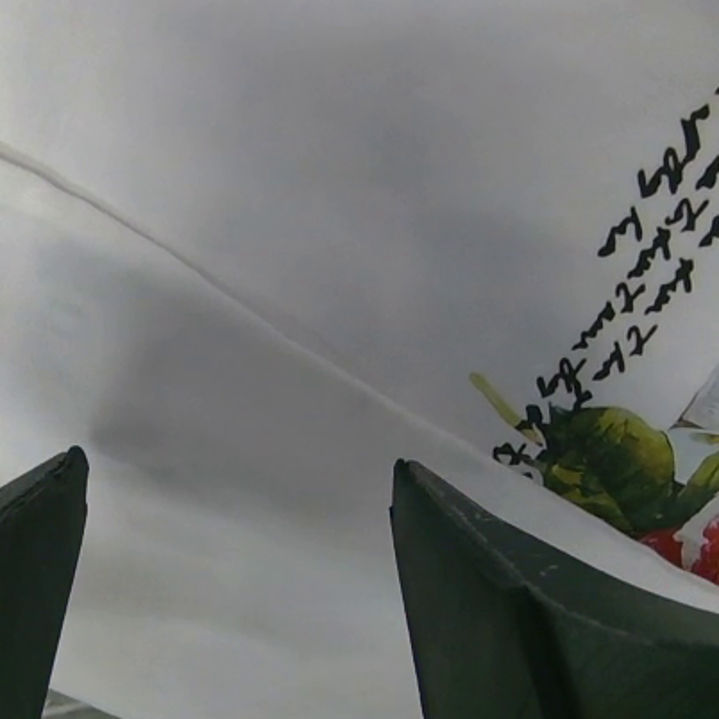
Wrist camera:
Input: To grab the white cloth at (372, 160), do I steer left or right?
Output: right
